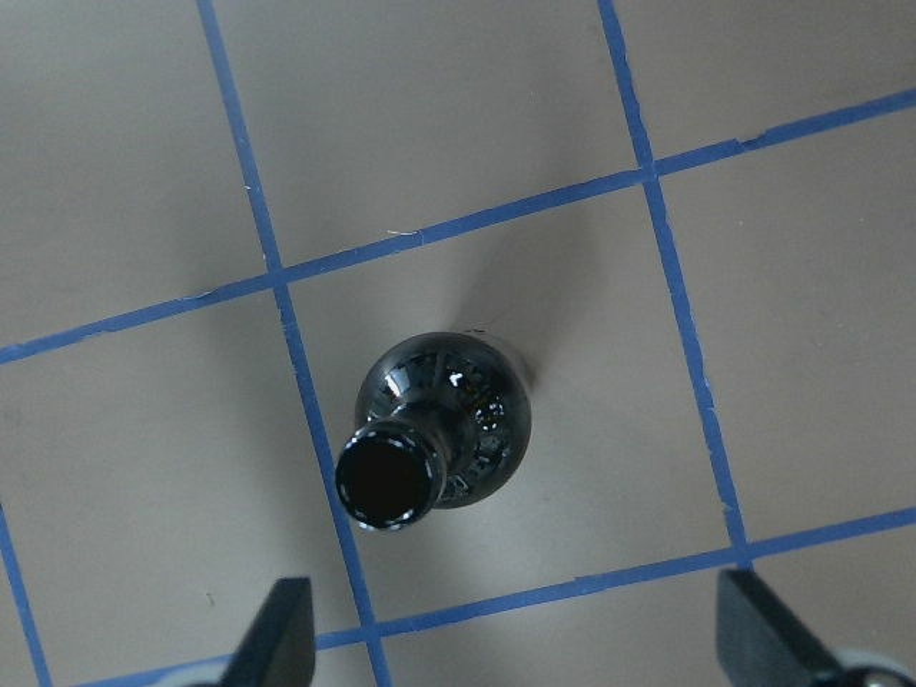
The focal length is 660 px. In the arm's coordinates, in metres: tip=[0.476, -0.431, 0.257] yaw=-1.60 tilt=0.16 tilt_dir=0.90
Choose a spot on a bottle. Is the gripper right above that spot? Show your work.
Bottle: at (427, 387)
Going straight down, the gripper lands at: (536, 438)
Gap right in the image ~ -0.037 m
Gap up in the image ~ 0.043 m
Image right, in the arm's axes = (cos(yaw), sin(yaw)) = (cos(-1.60), sin(-1.60)) = (-0.029, -1.000)
Image up, in the arm's axes = (-sin(yaw), cos(yaw)) = (1.000, -0.029)
Move = gap right * image right + gap up * image up = -0.037 * (-0.029, -1.000) + 0.043 * (1.000, -0.029) = (0.044, 0.036) m
Goal = tip + move = (0.476, -0.431) + (0.044, 0.036) = (0.520, -0.395) m
Distance to move = sqrt(0.044**2 + 0.036**2) = 0.057 m
Lined up (within 0.02 m)? 0.057 >= 0.02, so no
